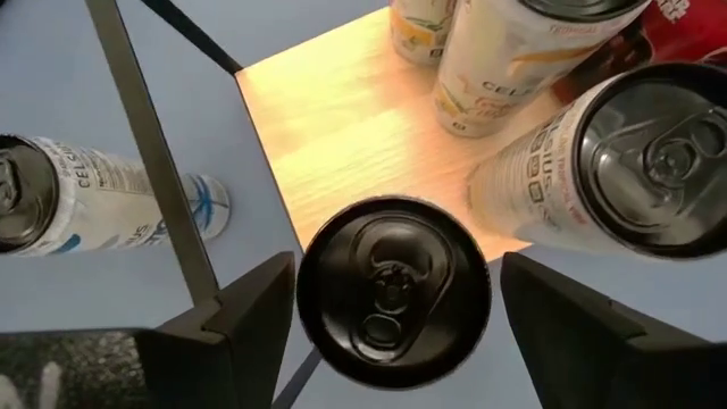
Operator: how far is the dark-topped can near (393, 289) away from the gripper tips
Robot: Something like 0.5 inches.
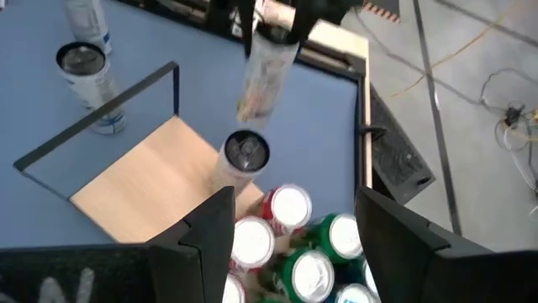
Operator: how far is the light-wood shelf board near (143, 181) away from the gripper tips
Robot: Something like 14.3 inches.
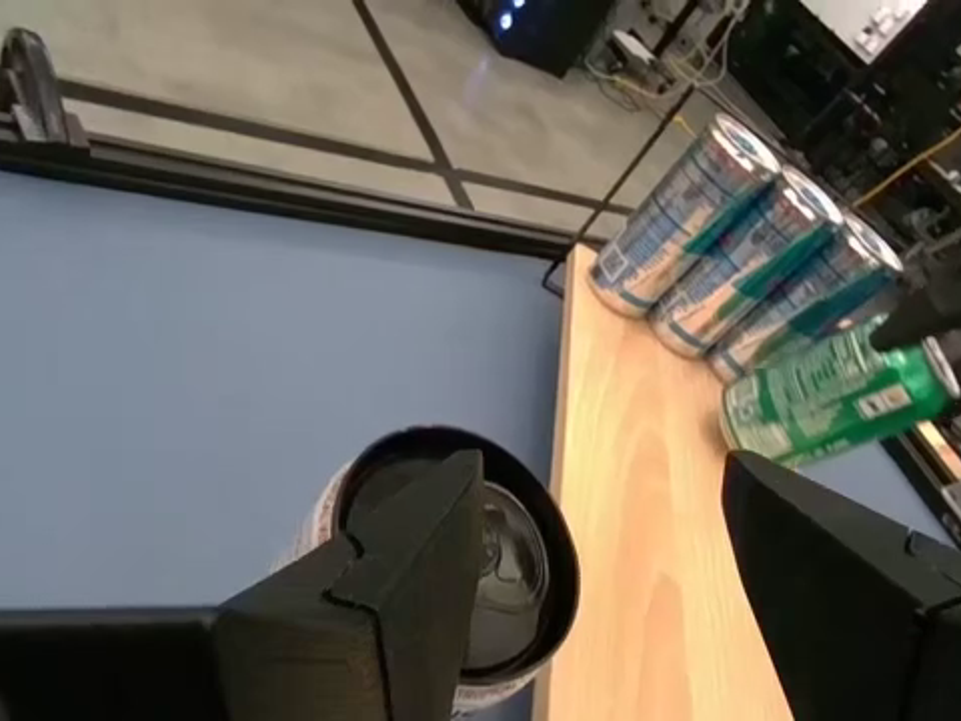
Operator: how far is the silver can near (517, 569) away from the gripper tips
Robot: Something like 1.3 inches.
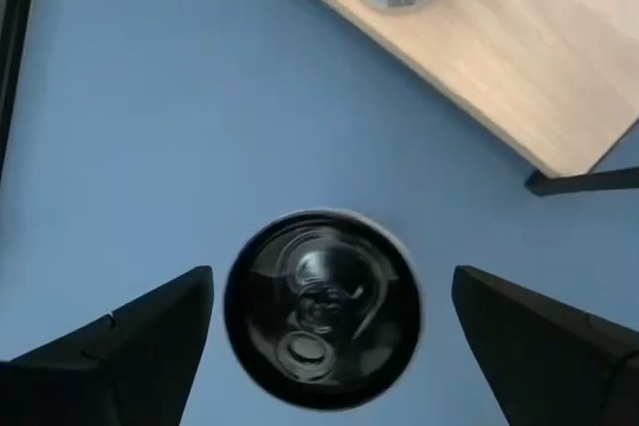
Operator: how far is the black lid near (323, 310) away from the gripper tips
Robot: Something like 0.4 inches.
